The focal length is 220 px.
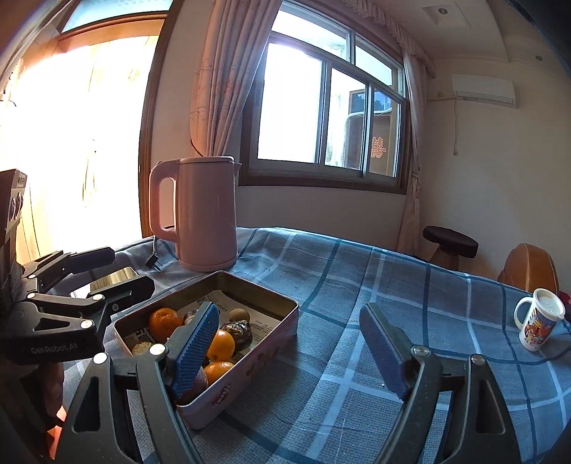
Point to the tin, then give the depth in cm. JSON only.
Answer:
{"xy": [256, 288], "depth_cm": 31.0}

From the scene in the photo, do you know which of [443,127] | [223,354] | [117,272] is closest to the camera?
[223,354]

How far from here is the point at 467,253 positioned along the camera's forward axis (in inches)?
57.65

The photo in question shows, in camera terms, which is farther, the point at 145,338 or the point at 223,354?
the point at 145,338

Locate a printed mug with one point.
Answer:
[538,321]

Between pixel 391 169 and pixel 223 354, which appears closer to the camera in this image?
pixel 223 354

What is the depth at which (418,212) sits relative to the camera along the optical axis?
6.804 feet

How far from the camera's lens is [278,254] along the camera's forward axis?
47.7 cm

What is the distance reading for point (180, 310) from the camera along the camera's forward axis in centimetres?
28.2

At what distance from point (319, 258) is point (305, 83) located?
1395 mm

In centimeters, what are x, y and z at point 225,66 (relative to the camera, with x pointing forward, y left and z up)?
(77.5, 30.6, 87.8)

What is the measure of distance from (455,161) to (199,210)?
255.4 cm

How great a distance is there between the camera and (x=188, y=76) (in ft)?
2.528

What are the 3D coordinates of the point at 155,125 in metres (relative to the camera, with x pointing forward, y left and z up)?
(0.806, 0.647, 0.586)

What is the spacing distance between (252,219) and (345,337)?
107.6 cm

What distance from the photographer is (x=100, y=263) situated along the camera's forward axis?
6.24 inches

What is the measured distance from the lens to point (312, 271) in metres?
0.430

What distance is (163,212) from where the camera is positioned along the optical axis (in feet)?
3.228

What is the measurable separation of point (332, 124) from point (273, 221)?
89.4 centimetres
